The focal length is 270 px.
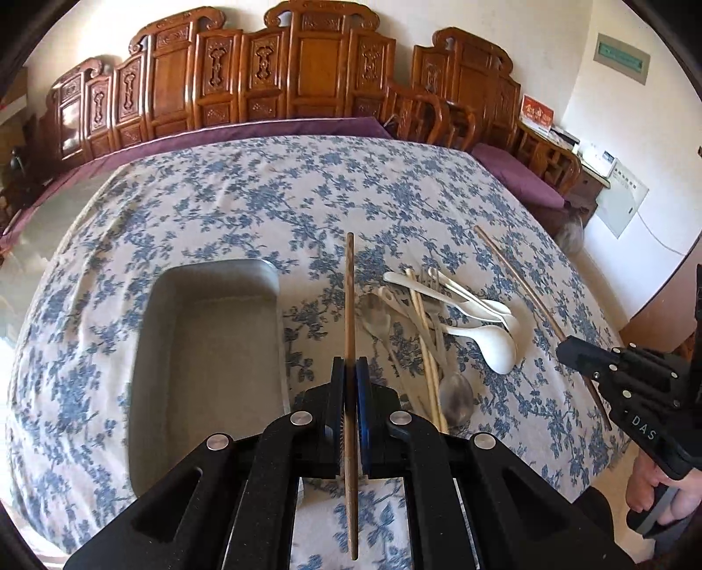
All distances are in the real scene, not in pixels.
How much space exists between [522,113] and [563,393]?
1698 mm

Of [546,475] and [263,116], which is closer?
[546,475]

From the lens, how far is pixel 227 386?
20.6cm

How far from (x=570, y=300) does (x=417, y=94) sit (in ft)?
2.74

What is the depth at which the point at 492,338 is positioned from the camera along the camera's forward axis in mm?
244

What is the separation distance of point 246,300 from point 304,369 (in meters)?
0.09

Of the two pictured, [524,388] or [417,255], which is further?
[417,255]

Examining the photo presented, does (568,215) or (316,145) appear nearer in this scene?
(316,145)

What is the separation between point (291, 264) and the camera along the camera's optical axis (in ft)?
0.99

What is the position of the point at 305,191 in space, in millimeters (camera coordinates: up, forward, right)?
(169, 401, -71)

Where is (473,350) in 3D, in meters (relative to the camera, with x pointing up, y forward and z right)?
(-0.055, 0.260, 0.129)

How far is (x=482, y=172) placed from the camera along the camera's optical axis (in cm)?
58.9

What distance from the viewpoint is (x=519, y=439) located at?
0.20m

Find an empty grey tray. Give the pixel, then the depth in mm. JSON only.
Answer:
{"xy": [210, 350], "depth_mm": 223}

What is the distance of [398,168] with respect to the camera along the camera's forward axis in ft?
1.64

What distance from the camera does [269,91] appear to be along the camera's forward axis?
90.2 cm

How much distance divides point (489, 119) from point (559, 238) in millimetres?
844

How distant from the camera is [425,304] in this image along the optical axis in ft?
0.95
